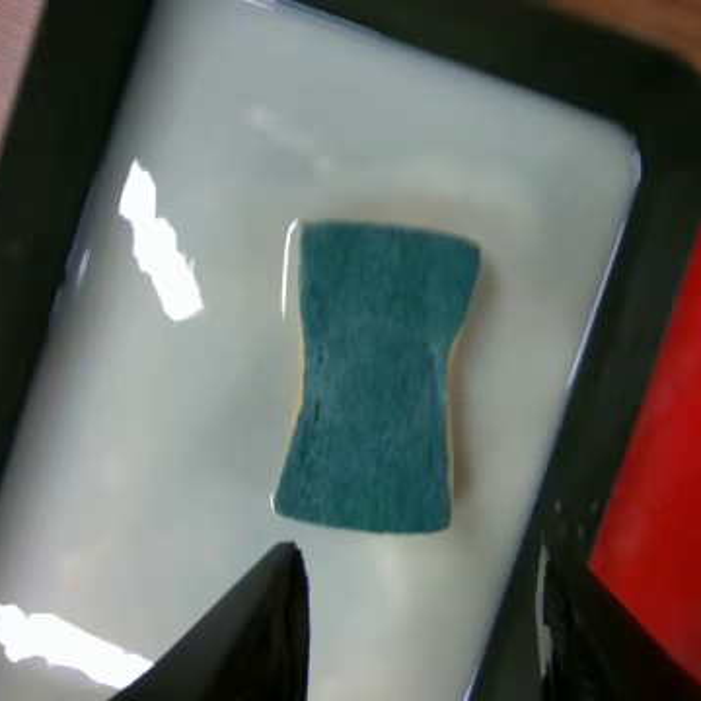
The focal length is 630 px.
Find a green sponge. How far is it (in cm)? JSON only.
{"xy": [390, 275], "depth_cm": 18.3}
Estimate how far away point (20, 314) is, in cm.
18.8
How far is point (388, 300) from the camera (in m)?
0.183
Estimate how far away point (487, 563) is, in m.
0.215
